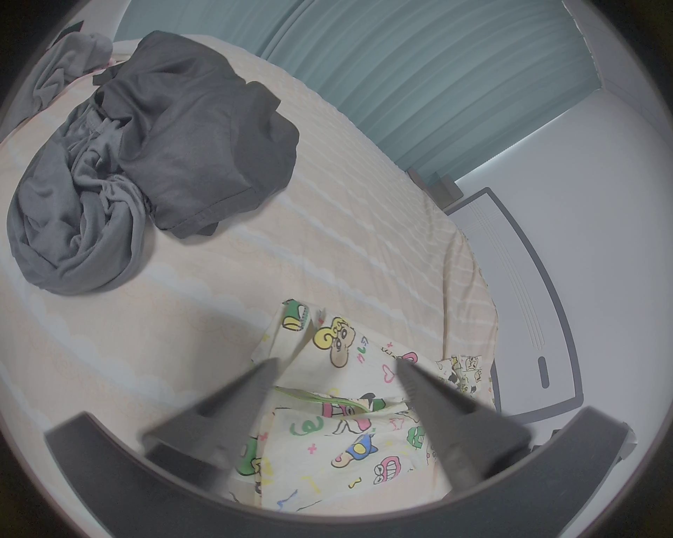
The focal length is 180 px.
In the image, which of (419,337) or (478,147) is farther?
(478,147)

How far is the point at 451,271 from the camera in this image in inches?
23.56

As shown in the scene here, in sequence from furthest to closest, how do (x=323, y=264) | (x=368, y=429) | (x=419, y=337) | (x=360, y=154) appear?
1. (x=360, y=154)
2. (x=419, y=337)
3. (x=323, y=264)
4. (x=368, y=429)

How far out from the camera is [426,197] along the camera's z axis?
1007 millimetres

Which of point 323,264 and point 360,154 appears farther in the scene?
point 360,154

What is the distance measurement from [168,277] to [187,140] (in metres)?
0.11

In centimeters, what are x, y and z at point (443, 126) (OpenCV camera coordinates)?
(80.3, -105.7, 100.8)

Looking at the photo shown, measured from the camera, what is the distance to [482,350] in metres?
0.52

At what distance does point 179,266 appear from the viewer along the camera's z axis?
0.12 m

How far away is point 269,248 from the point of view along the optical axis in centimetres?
18.2

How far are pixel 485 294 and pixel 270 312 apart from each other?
831 mm

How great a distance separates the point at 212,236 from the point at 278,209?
9.1cm

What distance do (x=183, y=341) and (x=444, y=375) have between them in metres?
0.40

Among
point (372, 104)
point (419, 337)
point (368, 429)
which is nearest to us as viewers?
point (368, 429)

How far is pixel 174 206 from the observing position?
0.10m

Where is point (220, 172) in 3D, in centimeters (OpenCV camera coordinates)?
(-9.3, -7.7, 12.1)

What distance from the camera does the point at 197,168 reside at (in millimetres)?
105

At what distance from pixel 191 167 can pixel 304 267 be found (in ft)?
0.47

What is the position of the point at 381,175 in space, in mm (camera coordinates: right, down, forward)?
(174, -351, 629)

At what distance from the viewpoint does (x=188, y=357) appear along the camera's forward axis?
97 millimetres

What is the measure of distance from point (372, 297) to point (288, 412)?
0.613ft

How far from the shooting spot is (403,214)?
573 mm

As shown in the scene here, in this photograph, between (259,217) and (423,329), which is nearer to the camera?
(259,217)
